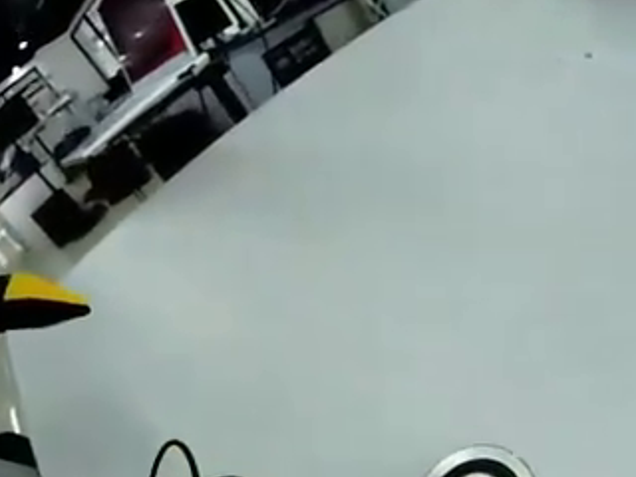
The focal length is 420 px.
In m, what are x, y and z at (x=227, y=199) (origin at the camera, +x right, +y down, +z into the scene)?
(-0.088, -0.039, 0.407)

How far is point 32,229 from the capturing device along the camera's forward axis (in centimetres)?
313.9

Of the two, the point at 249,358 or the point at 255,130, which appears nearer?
the point at 249,358

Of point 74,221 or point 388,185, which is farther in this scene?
point 74,221

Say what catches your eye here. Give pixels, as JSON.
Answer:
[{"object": "black ring", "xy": [179, 470]}]

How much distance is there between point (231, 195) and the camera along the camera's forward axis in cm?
41.3

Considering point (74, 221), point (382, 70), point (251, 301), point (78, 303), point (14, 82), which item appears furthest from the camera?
point (14, 82)

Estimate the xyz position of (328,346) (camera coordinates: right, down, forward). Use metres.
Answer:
(0.006, 0.053, 0.205)

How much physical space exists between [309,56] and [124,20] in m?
1.555

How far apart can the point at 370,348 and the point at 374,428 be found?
4.3 cm

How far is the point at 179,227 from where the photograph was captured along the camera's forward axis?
407mm

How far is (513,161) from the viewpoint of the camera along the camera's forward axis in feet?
0.872

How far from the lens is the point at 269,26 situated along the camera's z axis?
1957mm

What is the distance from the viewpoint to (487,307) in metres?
0.186

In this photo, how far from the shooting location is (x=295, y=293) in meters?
0.250

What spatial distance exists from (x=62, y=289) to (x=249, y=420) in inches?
4.59

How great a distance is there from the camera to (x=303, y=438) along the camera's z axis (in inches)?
6.58

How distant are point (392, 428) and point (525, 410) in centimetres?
5.5
